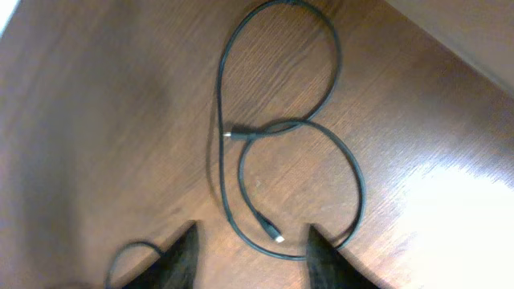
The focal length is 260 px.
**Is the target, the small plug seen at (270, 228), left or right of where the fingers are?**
right

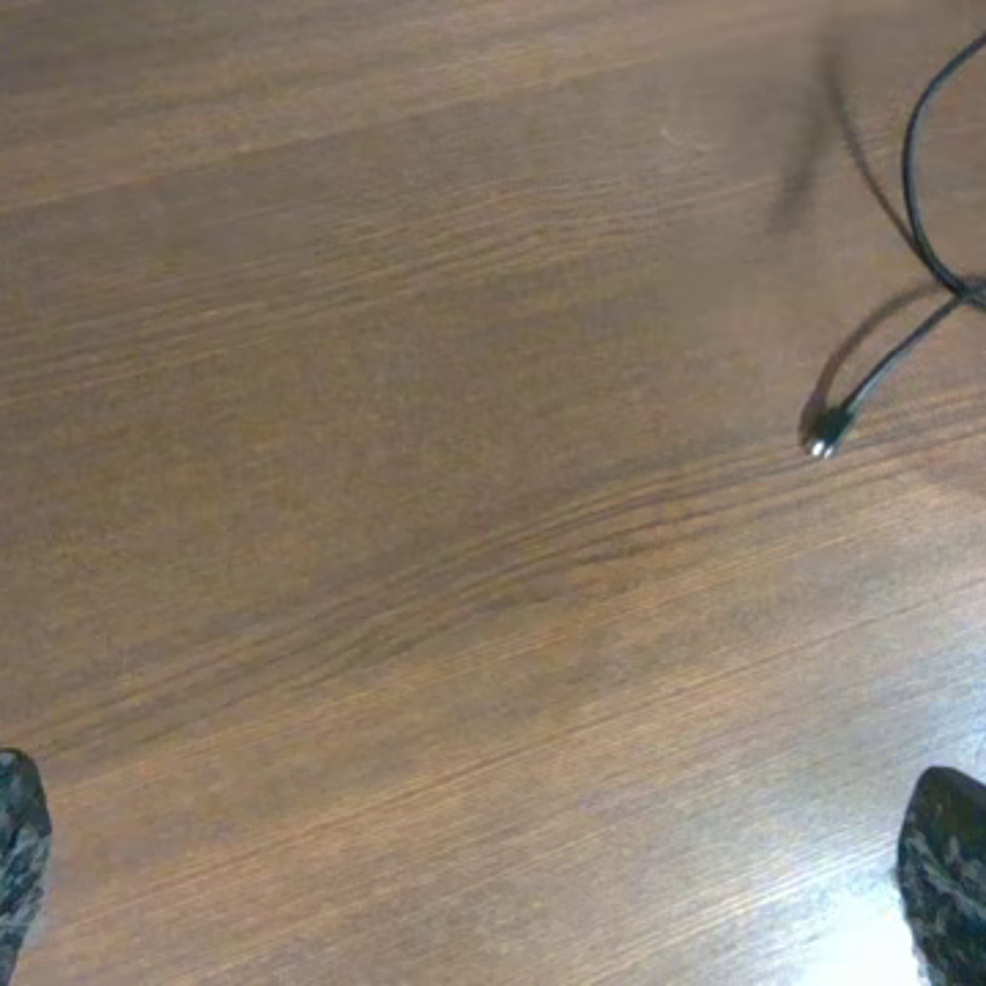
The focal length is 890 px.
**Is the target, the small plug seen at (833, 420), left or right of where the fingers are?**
right

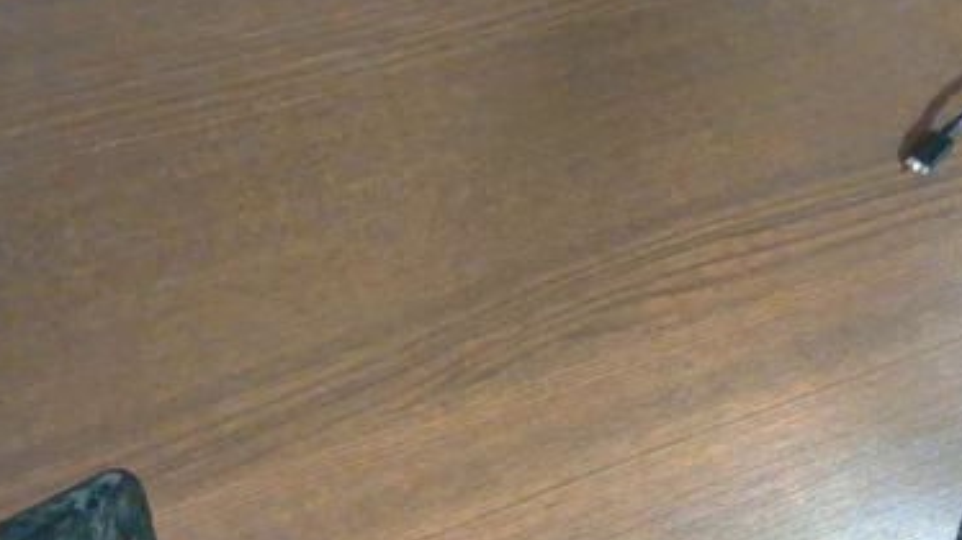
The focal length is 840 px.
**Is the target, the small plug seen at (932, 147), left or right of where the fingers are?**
right

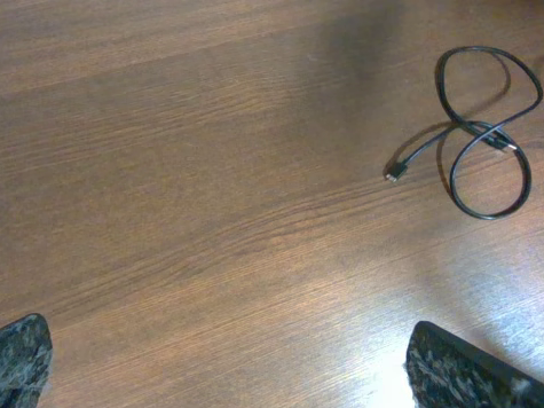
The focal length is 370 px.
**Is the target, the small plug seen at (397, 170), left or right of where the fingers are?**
right

